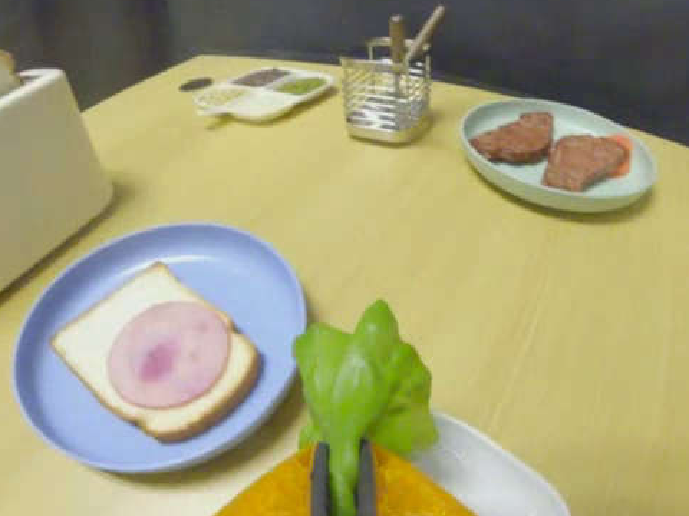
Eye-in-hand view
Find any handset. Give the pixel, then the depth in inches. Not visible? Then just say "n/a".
n/a
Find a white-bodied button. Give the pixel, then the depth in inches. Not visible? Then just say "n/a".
n/a
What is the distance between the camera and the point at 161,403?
9.0 inches
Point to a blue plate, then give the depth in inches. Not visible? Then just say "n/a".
241,275, 13.1 inches
